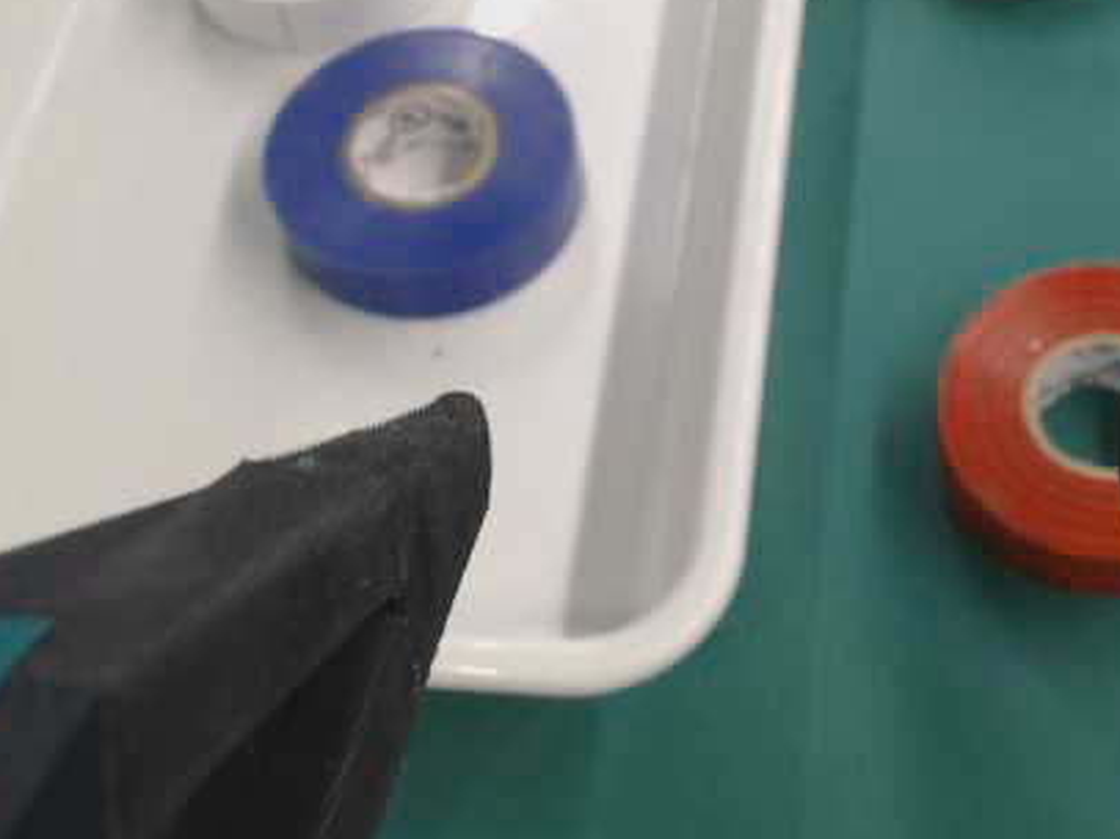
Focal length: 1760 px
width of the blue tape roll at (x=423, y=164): 72 millimeters
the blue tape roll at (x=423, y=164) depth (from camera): 440 millimeters
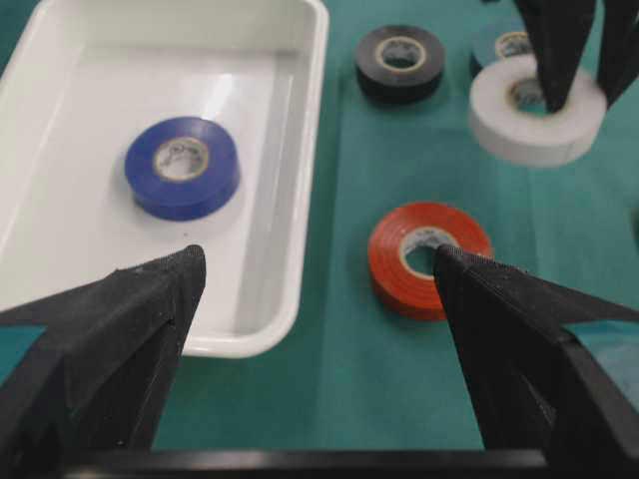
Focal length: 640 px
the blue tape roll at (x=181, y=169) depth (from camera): 433 millimeters
